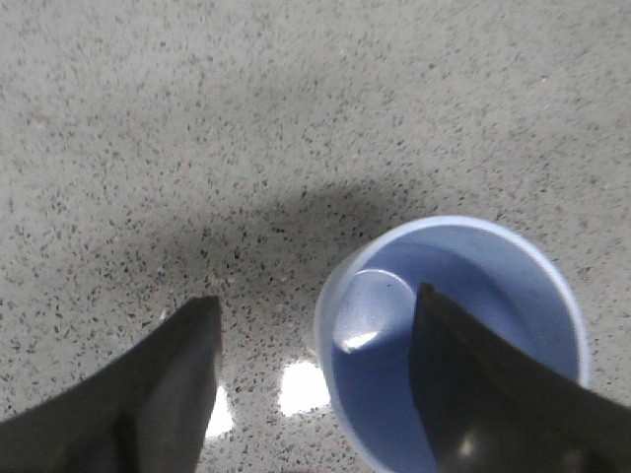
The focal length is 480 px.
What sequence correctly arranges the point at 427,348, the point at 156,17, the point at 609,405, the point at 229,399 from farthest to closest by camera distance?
the point at 156,17
the point at 229,399
the point at 427,348
the point at 609,405

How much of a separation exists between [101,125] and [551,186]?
9.18 inches

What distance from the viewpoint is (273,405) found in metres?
0.230

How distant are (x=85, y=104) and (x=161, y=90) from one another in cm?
3.7

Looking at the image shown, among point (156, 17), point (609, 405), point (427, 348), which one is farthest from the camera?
point (156, 17)

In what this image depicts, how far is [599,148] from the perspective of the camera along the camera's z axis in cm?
26.5

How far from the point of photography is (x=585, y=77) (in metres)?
0.271

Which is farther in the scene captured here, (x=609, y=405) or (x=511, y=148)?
(x=511, y=148)

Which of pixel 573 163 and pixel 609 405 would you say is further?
pixel 573 163

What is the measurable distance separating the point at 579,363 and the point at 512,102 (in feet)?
0.537

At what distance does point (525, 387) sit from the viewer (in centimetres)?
7.5

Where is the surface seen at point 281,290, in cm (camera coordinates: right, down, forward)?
(-1.7, 3.7, 23.7)

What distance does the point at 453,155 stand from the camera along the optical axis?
10.08 inches

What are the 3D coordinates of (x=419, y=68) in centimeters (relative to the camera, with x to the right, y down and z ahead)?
(5.5, -7.8, 26.1)

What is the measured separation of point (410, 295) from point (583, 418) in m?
0.178

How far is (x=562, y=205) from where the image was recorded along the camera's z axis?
25.9 centimetres

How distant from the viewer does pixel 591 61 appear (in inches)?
10.73

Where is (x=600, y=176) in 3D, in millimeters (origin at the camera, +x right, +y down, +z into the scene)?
(154, -20, 263)

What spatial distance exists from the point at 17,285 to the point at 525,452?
0.228 m

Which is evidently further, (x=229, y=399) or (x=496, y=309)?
(x=229, y=399)

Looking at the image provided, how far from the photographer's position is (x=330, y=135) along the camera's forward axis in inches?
9.85

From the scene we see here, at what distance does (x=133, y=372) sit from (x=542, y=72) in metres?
0.265

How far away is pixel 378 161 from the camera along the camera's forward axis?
251 millimetres
